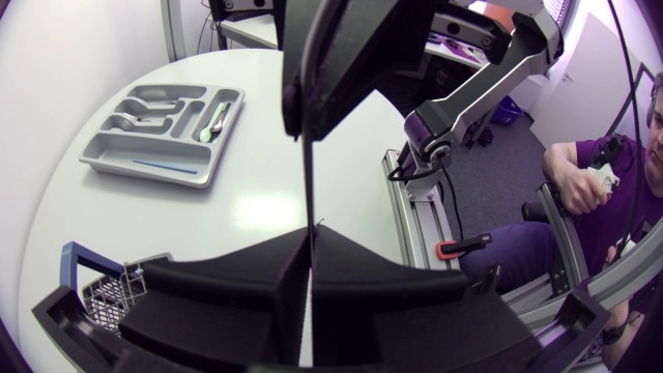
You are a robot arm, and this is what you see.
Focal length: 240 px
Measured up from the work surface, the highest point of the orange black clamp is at 73mm.
